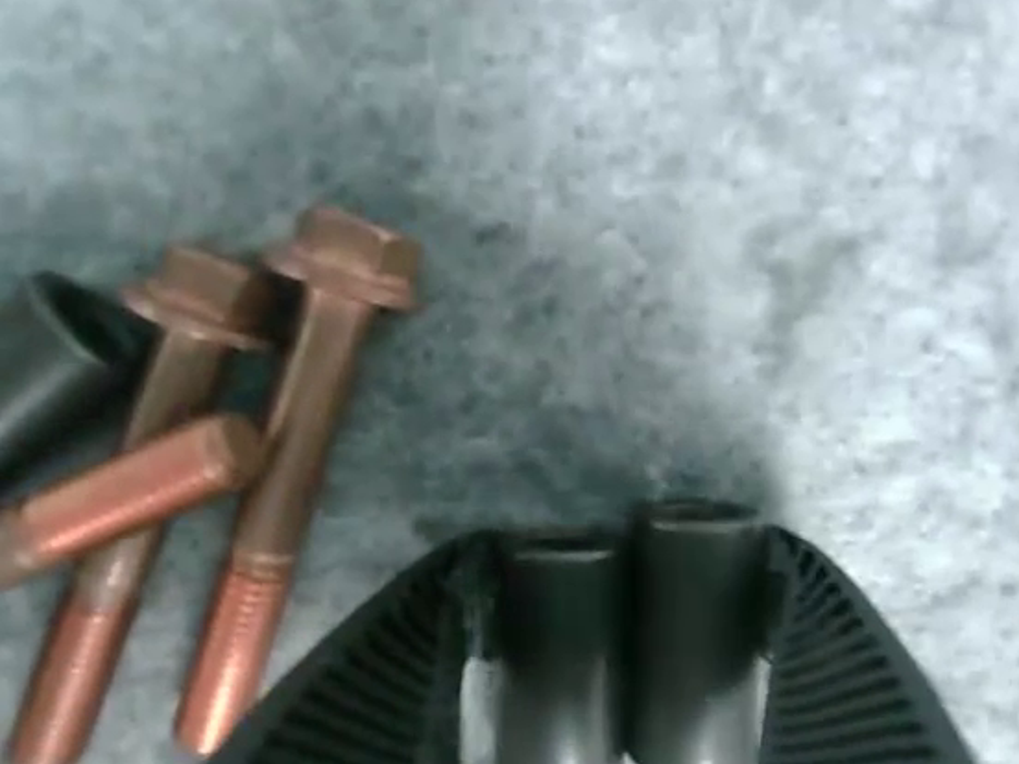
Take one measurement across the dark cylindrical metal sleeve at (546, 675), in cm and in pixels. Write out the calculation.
Physical span ≈ 1.5 cm
Opposite edges: (501, 675), (621, 675)
Span in the image = 621 − 501 = 120 px
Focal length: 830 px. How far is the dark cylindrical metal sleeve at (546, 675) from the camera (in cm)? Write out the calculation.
Depth = focal length × physical span ÷ span in the image = 830 × 1.5 ÷ 120 = 10.4 cm
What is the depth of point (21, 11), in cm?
10.7
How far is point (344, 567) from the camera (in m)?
0.115
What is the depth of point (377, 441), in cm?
11.4
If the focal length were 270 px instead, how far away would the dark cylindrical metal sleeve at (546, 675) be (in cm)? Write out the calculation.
Depth = focal length × physical span ÷ span in the image = 270 × 1.5 ÷ 120 = 3.4 cm
